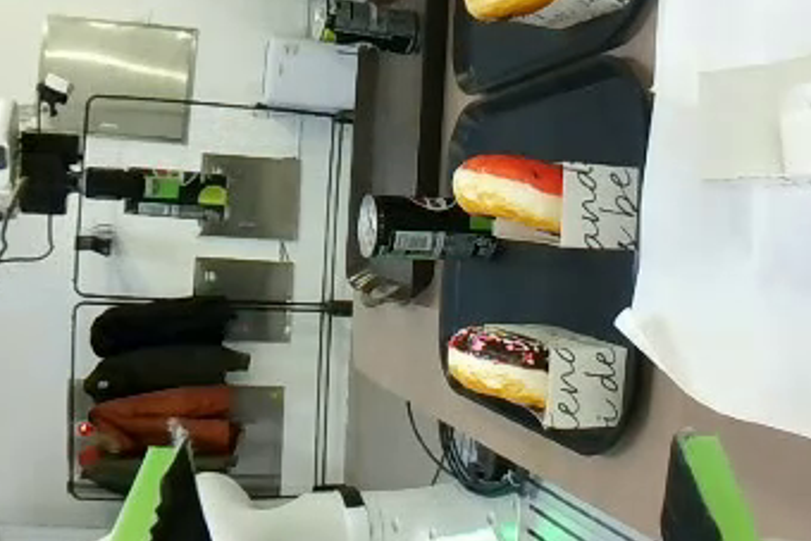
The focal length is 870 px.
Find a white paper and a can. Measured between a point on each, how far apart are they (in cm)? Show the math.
White paper: pixel (597, 220), depth ~ 49.1 cm
Can: pixel (401, 232), depth ~ 64.6 cm
Difference across the image ~ 11.2 cm
Depth difference = 64.6 - 49.1 = 15.5 cm
Distance = sqrt(difference across the image**2 + depth difference**2) = sqrt(11.2**2 + 15.5**2) = 19.1 cm
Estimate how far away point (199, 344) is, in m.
3.075
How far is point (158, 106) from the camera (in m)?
3.117
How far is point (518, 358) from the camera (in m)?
0.509
